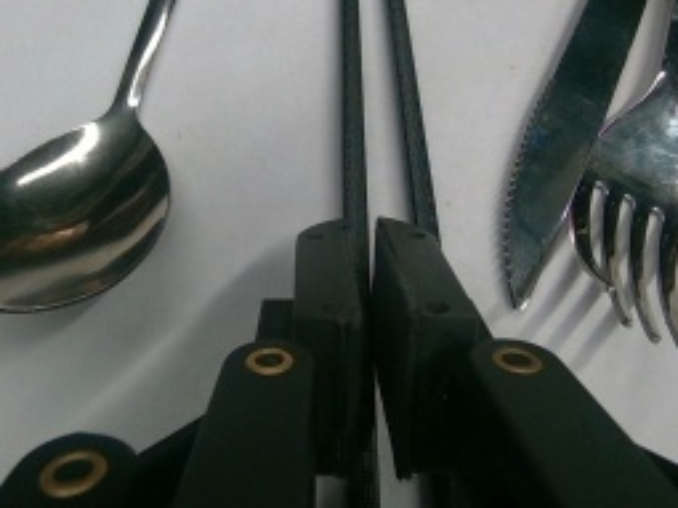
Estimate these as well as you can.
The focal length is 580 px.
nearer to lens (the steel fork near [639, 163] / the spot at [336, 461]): the spot at [336, 461]
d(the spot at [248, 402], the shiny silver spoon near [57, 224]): 2.0 inches
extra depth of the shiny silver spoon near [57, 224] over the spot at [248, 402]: 1.2 inches
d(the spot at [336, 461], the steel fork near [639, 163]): 3.8 inches
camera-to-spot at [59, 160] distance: 4.0 inches
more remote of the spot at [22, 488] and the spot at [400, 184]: the spot at [400, 184]
